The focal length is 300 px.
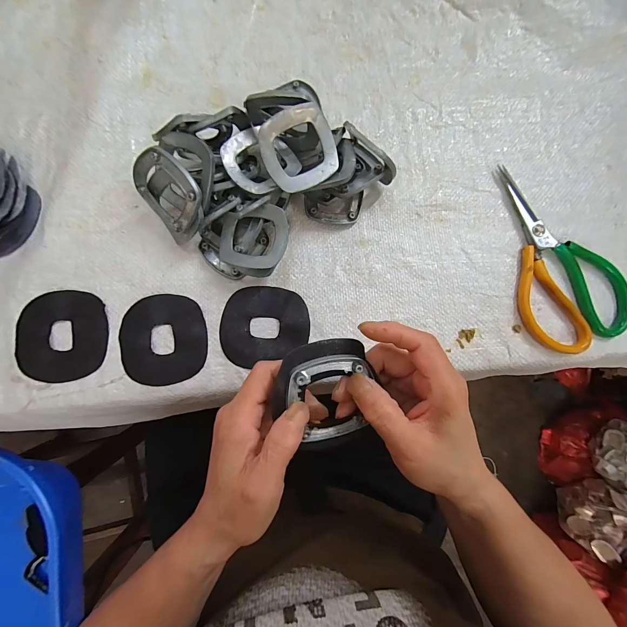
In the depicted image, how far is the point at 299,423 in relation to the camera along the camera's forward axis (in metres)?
0.180

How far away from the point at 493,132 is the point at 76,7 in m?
0.456

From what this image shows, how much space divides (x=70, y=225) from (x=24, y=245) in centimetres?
4.5

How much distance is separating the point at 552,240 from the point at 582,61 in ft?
0.706

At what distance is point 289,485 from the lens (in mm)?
348

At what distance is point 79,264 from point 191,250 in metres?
0.103

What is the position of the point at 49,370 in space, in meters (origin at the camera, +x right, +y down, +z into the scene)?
(-0.235, 0.051, 0.269)

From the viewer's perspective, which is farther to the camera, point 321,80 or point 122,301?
point 321,80

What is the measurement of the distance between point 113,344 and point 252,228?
16.5cm

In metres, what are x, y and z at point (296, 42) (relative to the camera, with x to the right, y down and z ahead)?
(-0.018, -0.290, 0.325)

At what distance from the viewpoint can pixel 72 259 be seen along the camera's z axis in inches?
11.24

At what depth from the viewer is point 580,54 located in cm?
32.9

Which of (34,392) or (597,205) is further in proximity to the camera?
(597,205)

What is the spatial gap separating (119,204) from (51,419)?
210mm

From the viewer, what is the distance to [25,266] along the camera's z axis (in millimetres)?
282

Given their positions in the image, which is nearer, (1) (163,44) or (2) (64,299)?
(2) (64,299)

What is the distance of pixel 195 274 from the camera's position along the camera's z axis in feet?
0.953

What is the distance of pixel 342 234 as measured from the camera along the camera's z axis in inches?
11.85

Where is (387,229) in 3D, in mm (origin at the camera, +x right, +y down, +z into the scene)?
(74, -84, 304)

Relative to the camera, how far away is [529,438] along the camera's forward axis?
3.262 feet

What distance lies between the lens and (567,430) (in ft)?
3.104
